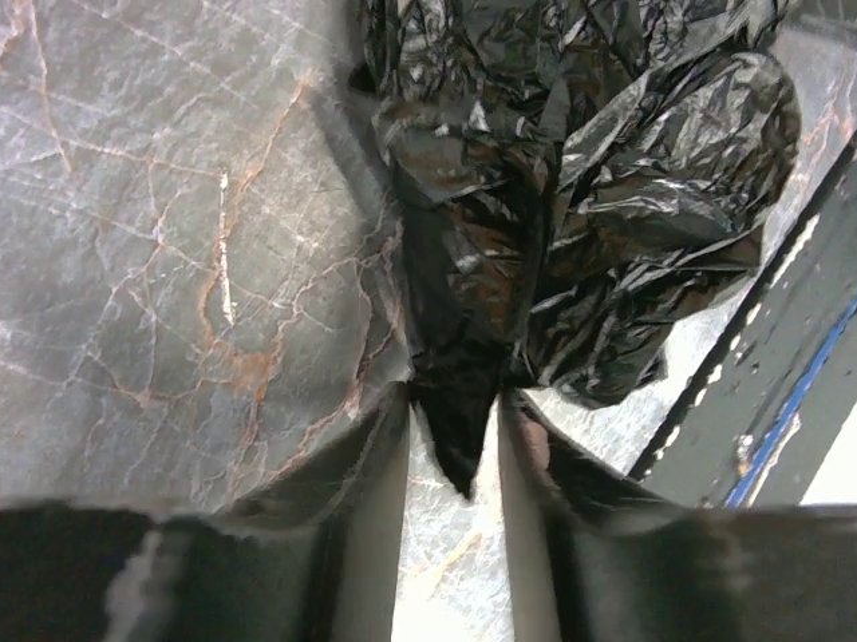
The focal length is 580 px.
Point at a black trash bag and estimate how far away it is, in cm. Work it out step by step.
Pixel: (589, 119)
Edge pixels: (403, 250), (766, 206)
Span in the image = sqrt((766 - 403)^2 + (250 - 206)^2) = 366 px
Real span: about 8.7 cm
Distance from the camera = focal length * real span / span in the image = 580 * 8.7 / 366 = 13.8 cm
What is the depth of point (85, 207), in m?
0.113
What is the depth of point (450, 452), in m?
0.148
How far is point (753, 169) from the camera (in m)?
0.135
